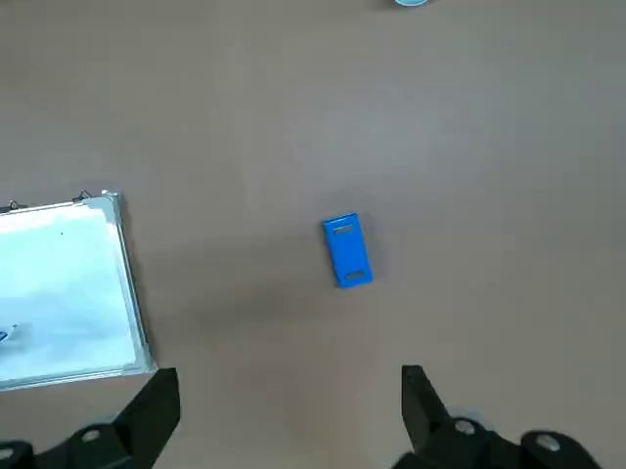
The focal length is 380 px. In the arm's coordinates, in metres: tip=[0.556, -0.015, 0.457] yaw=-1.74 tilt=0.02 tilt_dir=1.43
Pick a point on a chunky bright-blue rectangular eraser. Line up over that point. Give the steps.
Chunky bright-blue rectangular eraser: pixel (342, 230)
Going straight down, the gripper lands at: (316, 237)
Offset right in the image ~ 0.040 m
Offset up in the image ~ 0.016 m
Image right, in the arm's axes = (cos(yaw), sin(yaw)) = (cos(-1.74), sin(-1.74)) = (-0.168, -0.986)
Image up, in the arm's axes = (-sin(yaw), cos(yaw)) = (0.986, -0.168)
Move = offset right * image right + offset up * image up = 0.040 * (-0.168, -0.986) + 0.016 * (0.986, -0.168) = (0.009, -0.042) m
Target = tip + move = (0.556, -0.015) + (0.009, -0.042) = (0.565, -0.057) m
Distance to move = sqrt(0.009**2 + (-0.042)**2) = 0.043 m
Lined up before moving (within 0.02 m)? 0.043 >= 0.02, so no
